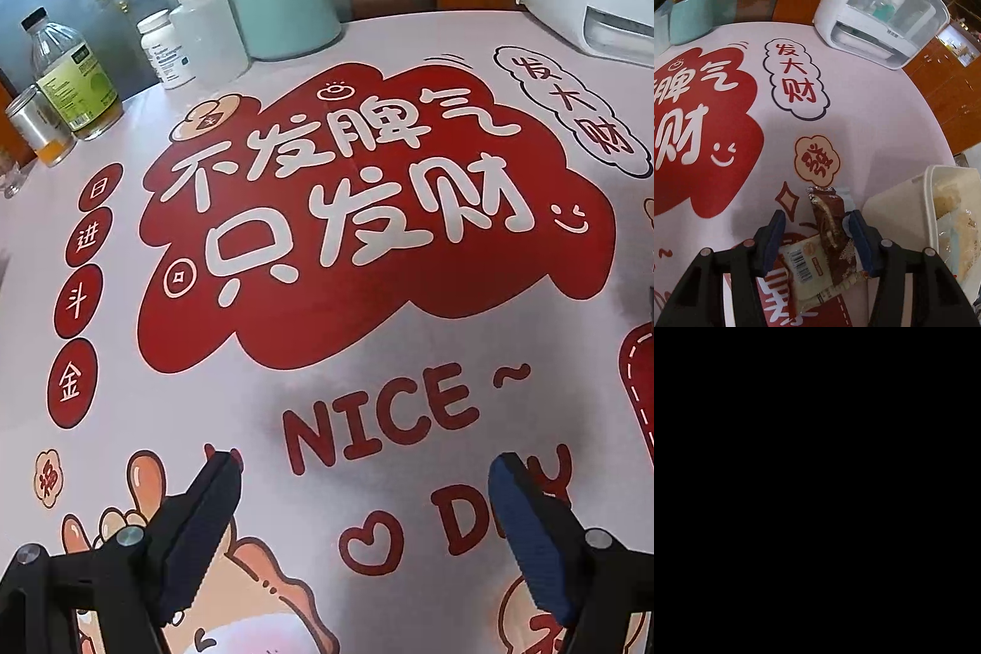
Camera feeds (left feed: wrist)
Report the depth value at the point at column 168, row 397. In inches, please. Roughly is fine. 8
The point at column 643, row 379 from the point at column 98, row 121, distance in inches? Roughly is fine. 22
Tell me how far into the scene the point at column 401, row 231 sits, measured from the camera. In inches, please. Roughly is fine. 9
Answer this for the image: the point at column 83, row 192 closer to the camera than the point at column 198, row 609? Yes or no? No
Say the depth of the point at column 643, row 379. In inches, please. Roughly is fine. 6
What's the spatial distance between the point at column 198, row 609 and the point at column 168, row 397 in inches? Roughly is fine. 5
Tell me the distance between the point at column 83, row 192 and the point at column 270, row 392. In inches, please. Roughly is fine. 12
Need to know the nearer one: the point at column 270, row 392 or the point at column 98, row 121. point at column 270, row 392
